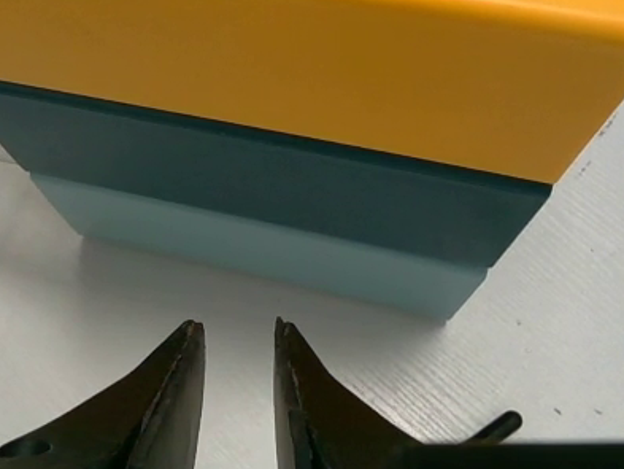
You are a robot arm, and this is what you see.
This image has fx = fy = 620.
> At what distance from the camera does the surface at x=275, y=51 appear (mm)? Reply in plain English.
Its depth is about 179mm.
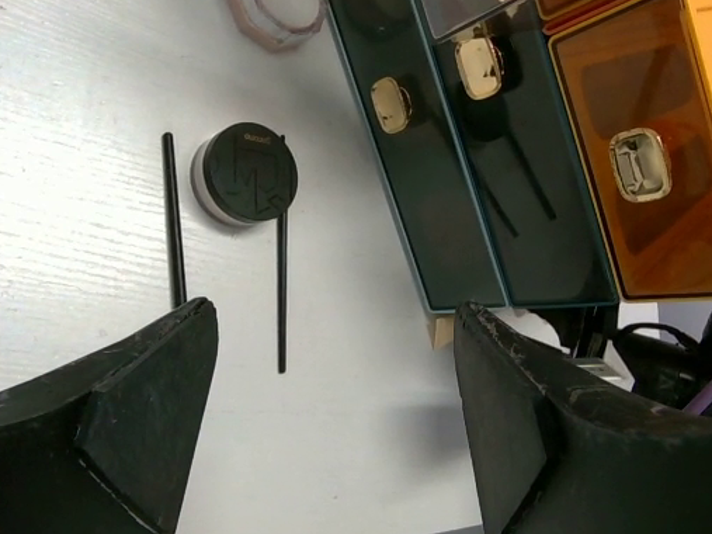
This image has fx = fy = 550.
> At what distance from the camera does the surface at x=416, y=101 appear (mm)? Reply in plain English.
Its depth is about 390mm.
